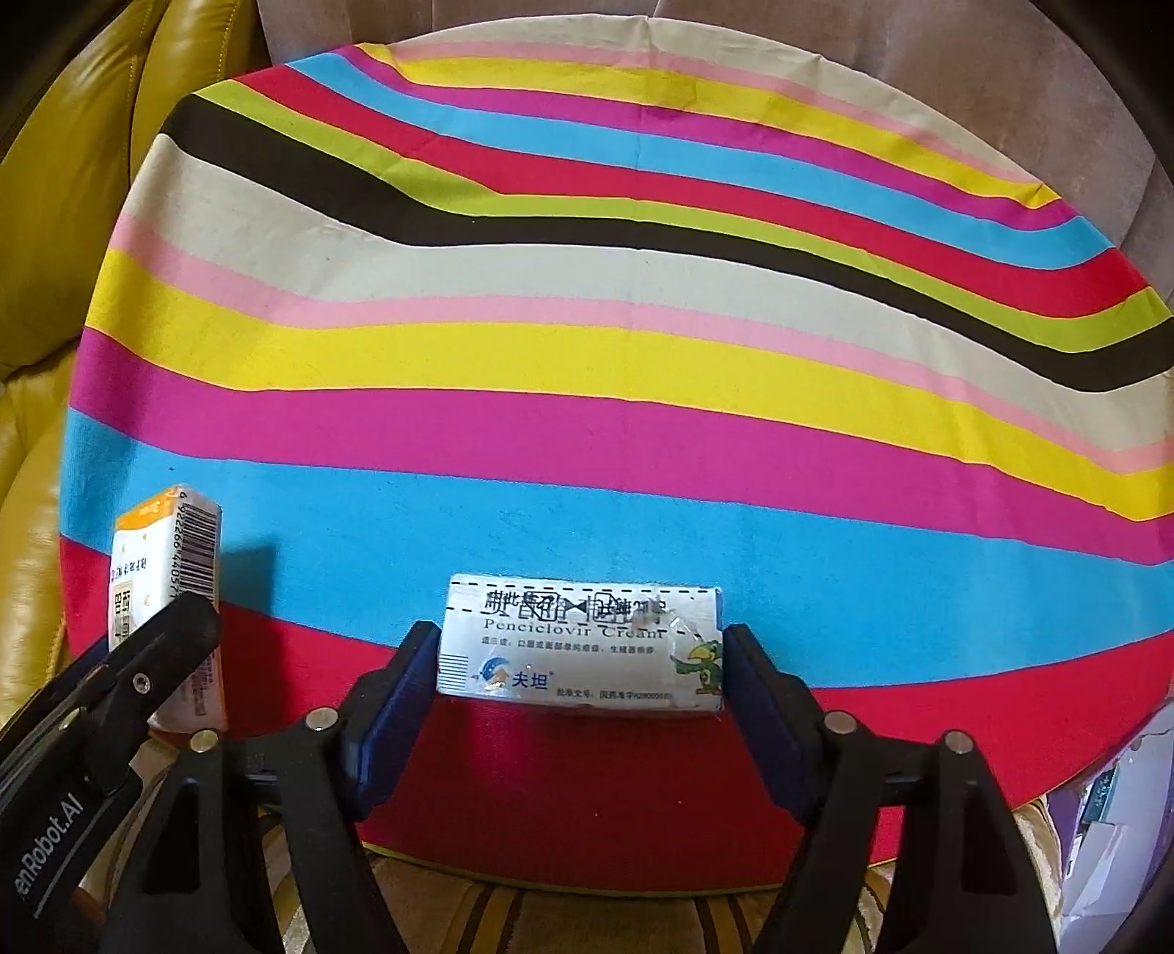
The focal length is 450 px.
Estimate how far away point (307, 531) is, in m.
0.15
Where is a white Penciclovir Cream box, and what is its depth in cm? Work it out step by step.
Position in the image: (580, 644)
Edges: (579, 710), (586, 582)
Apparent size = √((586 - 579)² + (710 - 582)²) = 128 px
Real size ≈ 3.2 cm
Depth = focal length × real size / apparent size = 450 × 3.2 / 128 = 11.2 cm
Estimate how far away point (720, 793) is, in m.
0.11
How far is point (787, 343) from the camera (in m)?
0.20
